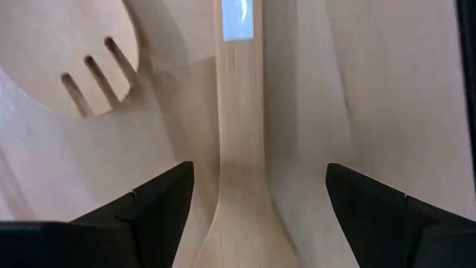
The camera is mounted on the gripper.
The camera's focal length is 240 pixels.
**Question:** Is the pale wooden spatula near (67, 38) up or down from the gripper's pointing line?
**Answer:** up

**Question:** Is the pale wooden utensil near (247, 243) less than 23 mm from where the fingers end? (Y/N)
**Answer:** N.

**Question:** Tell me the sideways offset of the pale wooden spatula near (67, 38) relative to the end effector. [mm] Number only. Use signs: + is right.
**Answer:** -84

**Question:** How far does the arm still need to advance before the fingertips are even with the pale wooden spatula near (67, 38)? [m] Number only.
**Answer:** 0.013

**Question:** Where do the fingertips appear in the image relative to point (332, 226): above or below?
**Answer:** Above.

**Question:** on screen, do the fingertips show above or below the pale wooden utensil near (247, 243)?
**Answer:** Above.

